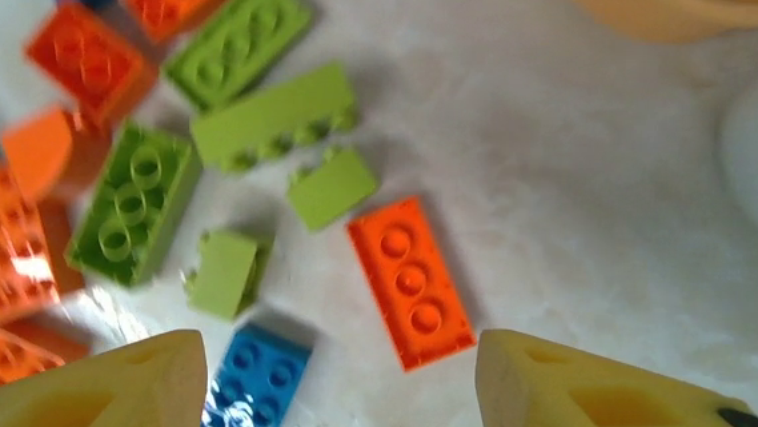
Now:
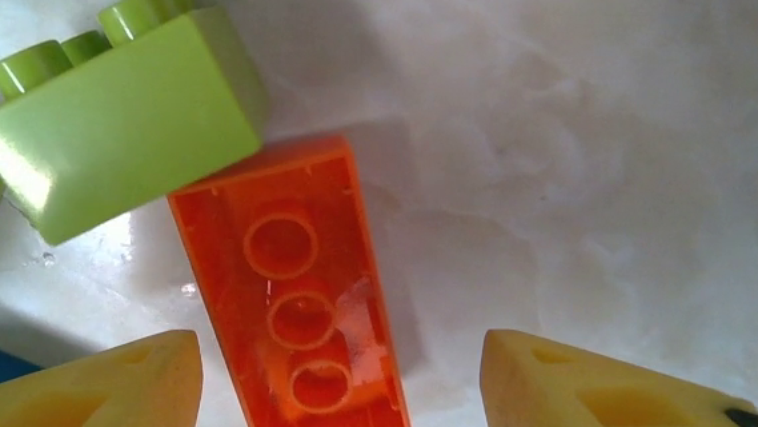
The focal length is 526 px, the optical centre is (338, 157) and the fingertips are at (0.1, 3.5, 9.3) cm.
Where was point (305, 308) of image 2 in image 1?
[410, 278]
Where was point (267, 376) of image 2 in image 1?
[398, 315]
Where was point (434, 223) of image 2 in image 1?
[468, 236]
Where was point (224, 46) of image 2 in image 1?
[360, 160]
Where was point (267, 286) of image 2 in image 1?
[391, 265]
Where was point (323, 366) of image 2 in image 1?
[423, 308]
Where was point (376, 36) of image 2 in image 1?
[420, 153]
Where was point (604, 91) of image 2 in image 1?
[532, 160]
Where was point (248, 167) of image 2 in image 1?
[375, 209]
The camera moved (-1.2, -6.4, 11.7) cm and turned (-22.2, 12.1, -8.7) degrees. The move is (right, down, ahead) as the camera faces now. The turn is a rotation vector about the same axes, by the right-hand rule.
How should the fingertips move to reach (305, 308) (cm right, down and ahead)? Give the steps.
In image 1: (410, 278)
Lens distortion: small
Corrected for the turn = (410, 278) rotated by (22.2, -12.1, 8.7) degrees = (294, 72)
Disparity in y = 72 - 308 = -236 px
Pixels from centre = 72 - 157 = -85 px
Depth = (focal length · move down - pixels from centre · move ahead) / disparity = (526 · (-6.4) - (-85) · 11.7) / (-236) = (-3366.4 - (-994.5)) / (-236) = -2371.9 / (-236) = 10.1 cm
Right of the camera = (x - centre x) · depth / focal length = (305 - 338) · 10.1 / 526 = -0.6 cm
Down from the camera = (y - centre y) · depth / focal length = (308 - 157) · 10.1 / 526 = 2.9 cm
Offset = (right, down, depth) - fingertips = (-0.6, 2.9, 10.1) - (0.1, 3.5, 9.3) = (-0.7, -0.6, 0.8) cm
Between the fingers? maybe
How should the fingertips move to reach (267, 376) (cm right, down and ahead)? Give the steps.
In image 1: (398, 315)
Lens distortion: small
Corrected for the turn = (398, 315) rotated by (22.2, -12.1, 8.7) degrees = (277, 105)
Disparity in y = 105 - 376 = -271 px
Pixels from centre = 105 - 157 = -52 px
Depth = (focal length · move down - pixels from centre · move ahead) / disparity = (526 · (-6.4) - (-52) · 11.7) / (-271) = (-3366.4 - (-608.4)) / (-271) = -2758 / (-271) = 10.2 cm
Right of the camera = (x - centre x) · depth / focal length = (267 - 338) · 10.2 / 526 = -1.4 cm
Down from the camera = (y - centre y) · depth / focal length = (376 - 157) · 10.2 / 526 = 4.2 cm
Offset = (right, down, depth) - fingertips = (-1.4, 4.2, 10.2) - (0.1, 3.5, 9.3) = (-1.5, 0.7, 0.9) cm
Between the fingers? maybe
